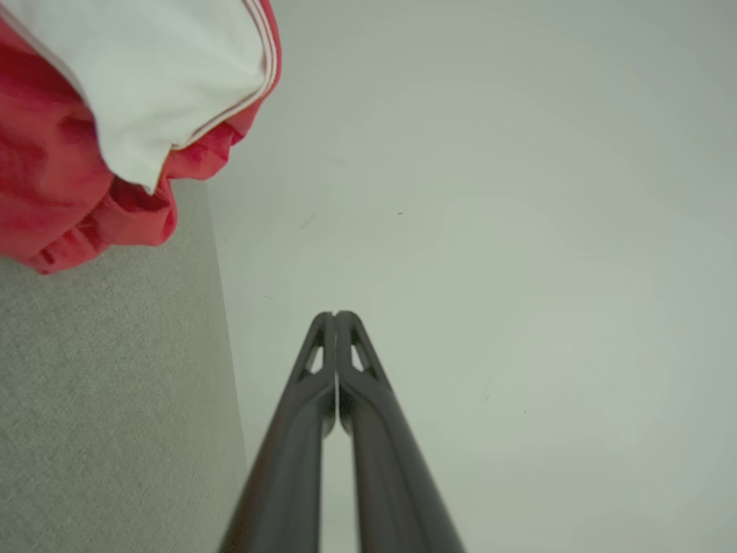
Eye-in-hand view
Distance from the spot at column 173, row 277 to the spot at column 418, row 195 in inches? Number only. 17.0
I'm checking: the spot at column 463, row 485 further than 60 in from the camera? No
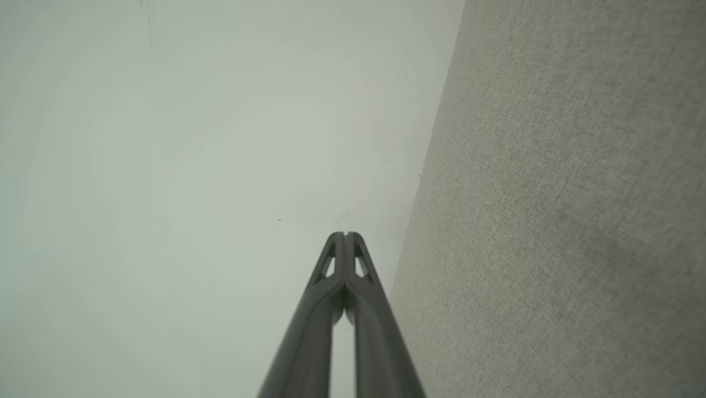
Distance from the spot at column 342, row 113 to the spot at column 322, row 142 in inches? Number only. 2.5
I'm checking: the spot at column 322, row 142 further than 10 in from the camera? Yes
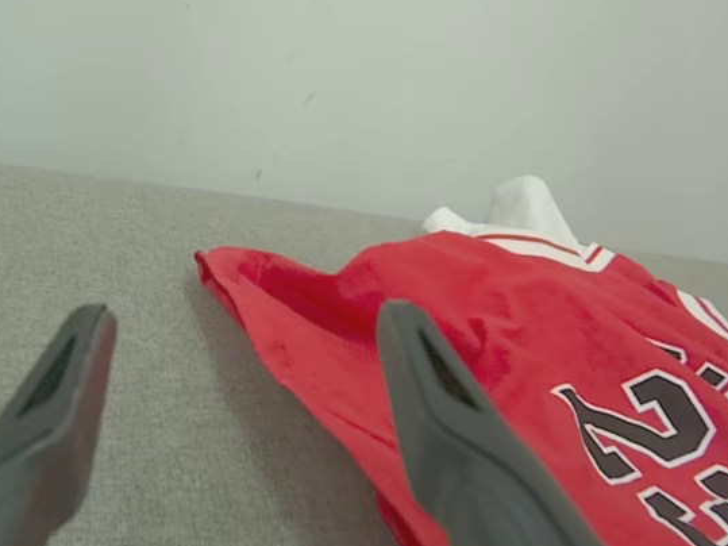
Distance from the spot at column 711, row 418 to the spot at column 551, row 18 in inches? Number only. 19.4
I'm checking: the spot at column 682, row 39 further than 20 in from the camera? Yes
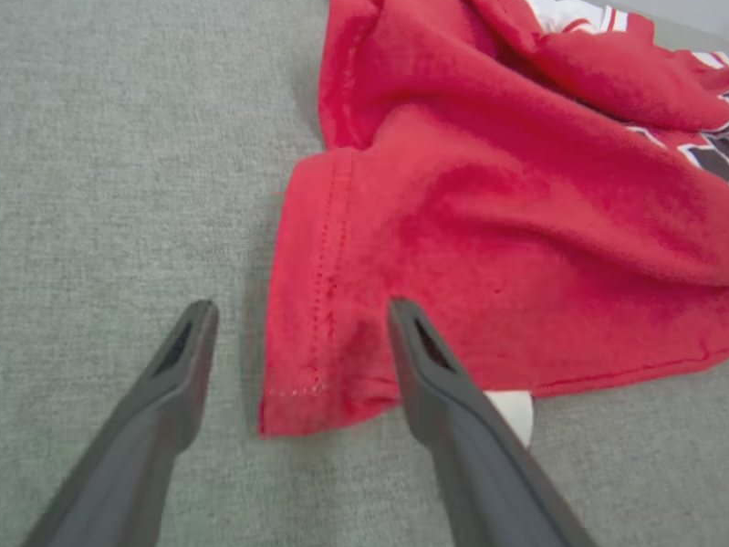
Distance from the spot at column 231, row 162 to the spot at column 437, row 352 in inches? Number only. 3.5
I'm checking: the spot at column 437, row 352 further than 4.5 in from the camera? No
